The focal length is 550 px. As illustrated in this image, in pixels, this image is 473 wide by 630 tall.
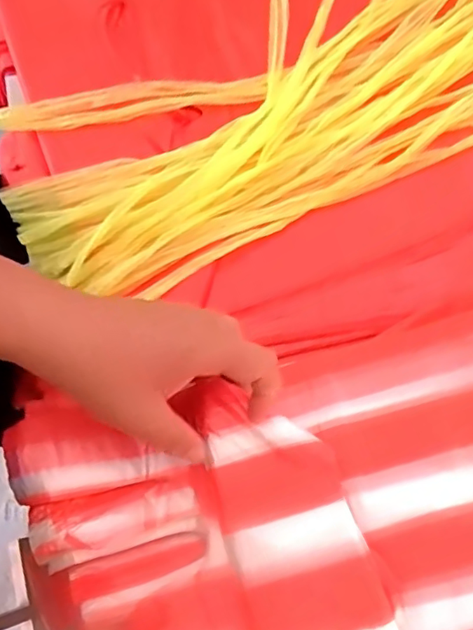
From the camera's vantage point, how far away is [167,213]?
432 mm

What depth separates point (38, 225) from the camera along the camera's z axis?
43.3 centimetres

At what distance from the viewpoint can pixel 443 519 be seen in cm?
32.6

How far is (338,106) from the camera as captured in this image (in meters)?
0.496

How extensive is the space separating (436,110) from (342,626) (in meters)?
0.415

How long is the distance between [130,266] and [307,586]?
256 millimetres

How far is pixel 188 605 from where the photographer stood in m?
0.324

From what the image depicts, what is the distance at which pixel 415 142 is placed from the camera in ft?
1.586

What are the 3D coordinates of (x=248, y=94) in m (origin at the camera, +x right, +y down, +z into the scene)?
(0.012, -0.177, 0.503)

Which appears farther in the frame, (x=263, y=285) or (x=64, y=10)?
(x=64, y=10)

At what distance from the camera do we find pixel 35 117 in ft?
1.539

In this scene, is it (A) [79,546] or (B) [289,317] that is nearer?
(A) [79,546]

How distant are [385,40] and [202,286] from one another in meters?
0.276

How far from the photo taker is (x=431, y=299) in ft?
1.481

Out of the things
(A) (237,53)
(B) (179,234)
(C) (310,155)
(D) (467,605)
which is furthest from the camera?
(A) (237,53)

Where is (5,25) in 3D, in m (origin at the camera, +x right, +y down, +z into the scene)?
(-0.188, -0.229, 0.515)

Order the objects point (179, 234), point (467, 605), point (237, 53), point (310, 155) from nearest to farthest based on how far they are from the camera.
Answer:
point (467, 605), point (179, 234), point (310, 155), point (237, 53)

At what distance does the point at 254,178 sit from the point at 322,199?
59 mm

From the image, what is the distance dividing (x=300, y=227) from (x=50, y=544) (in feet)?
0.990

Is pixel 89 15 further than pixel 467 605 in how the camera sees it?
Yes

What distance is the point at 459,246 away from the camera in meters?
0.465

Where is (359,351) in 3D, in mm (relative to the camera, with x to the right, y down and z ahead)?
(88, 27, 386)

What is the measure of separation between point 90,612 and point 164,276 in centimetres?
24.2
